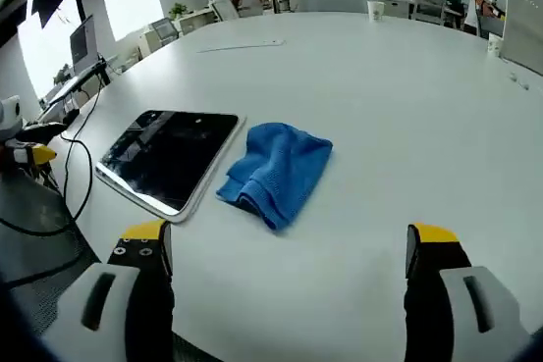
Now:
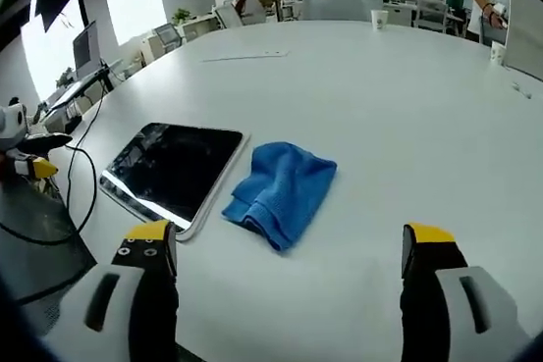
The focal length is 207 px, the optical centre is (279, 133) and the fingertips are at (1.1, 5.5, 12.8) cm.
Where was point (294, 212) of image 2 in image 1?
[289, 191]
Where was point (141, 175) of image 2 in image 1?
[137, 160]
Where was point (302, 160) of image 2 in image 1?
[297, 139]
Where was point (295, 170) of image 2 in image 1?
[290, 150]
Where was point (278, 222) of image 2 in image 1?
[273, 199]
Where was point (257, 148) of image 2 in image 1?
[252, 129]
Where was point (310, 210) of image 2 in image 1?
[306, 189]
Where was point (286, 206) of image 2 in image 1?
[281, 184]
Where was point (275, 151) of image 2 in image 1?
[270, 131]
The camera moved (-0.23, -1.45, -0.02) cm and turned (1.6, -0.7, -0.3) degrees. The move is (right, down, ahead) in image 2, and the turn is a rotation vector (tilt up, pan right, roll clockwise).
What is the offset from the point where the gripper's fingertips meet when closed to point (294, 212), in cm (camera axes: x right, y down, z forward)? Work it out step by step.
Match in image 1: (289, 191)
Lens distortion: too large to triangulate
Estimated depth ≈ 16.4 cm
Right of the camera ≈ 1.2 cm
Down from the camera ≈ 6.6 cm
From the fingertips = (right, down, depth) - fingertips = (1.2, 6.6, 16.4) - (1.1, 5.5, 12.8) = (0.1, 1.1, 3.6) cm
If I closed now, would that point be between the fingertips? no
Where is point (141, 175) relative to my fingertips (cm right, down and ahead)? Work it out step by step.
Match in image 1: (137, 160)
Lens distortion: too large to triangulate
Estimated depth ≈ 23.5 cm
Right of the camera ≈ -19.1 cm
Down from the camera ≈ 5.7 cm
From the fingertips = (right, down, depth) - fingertips = (-19.1, 5.7, 23.5) - (1.1, 5.5, 12.8) = (-20.2, 0.2, 10.7) cm
If I closed now, would that point be between the fingertips? no
